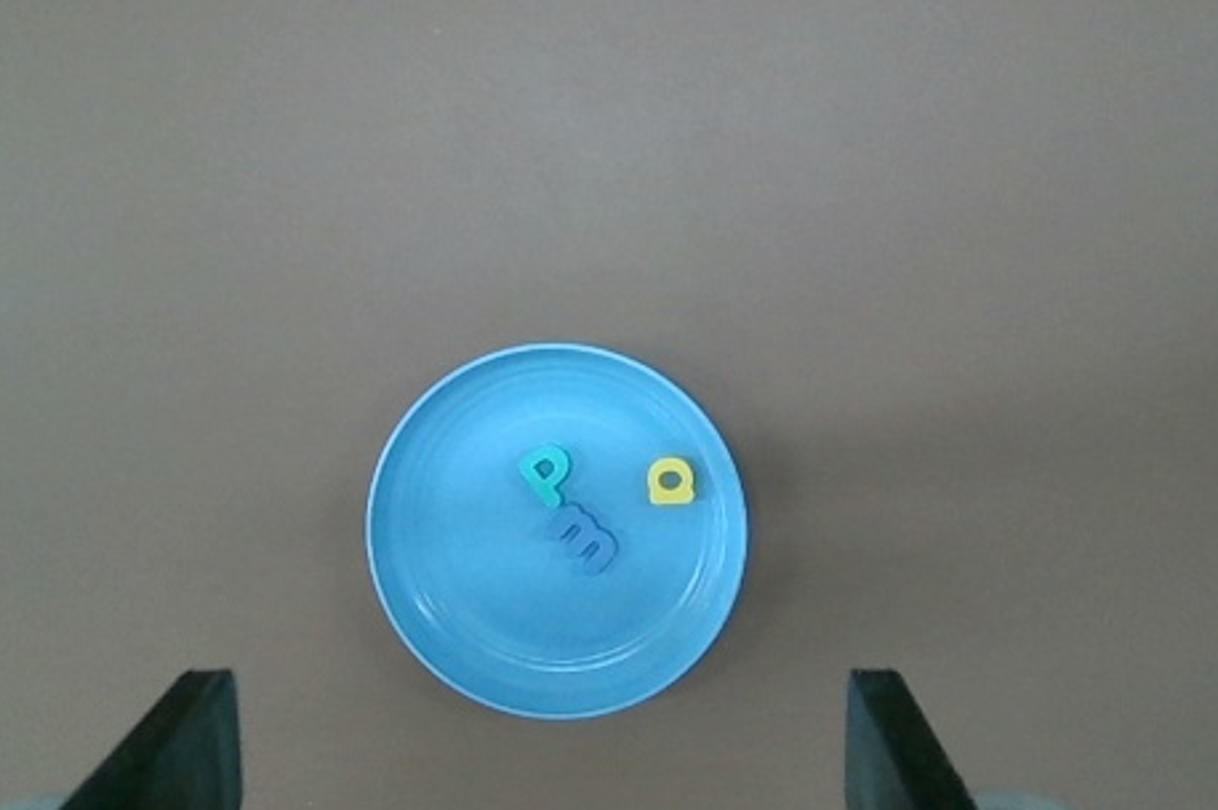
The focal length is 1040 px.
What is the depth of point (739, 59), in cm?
54.8
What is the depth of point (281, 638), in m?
0.566
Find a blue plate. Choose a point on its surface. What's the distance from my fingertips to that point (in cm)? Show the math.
Where the fingertips would meet: at (545, 692), depth: about 16.4 cm
Blue plate: at (558, 595), depth: about 55.4 cm
Forward = object depth - fingertip depth = 55.4 - 16.4 = 39.0 cm
Right of the fingertips: about -1.8 cm
Down from the fingertips: about 9.5 cm
Straight-line distance = sqrt(forward^2 + right^2 + down^2) = sqrt(39.0^2 + (-1.8)^2 + 9.5^2) = 40.2 cm
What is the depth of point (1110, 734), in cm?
55.2
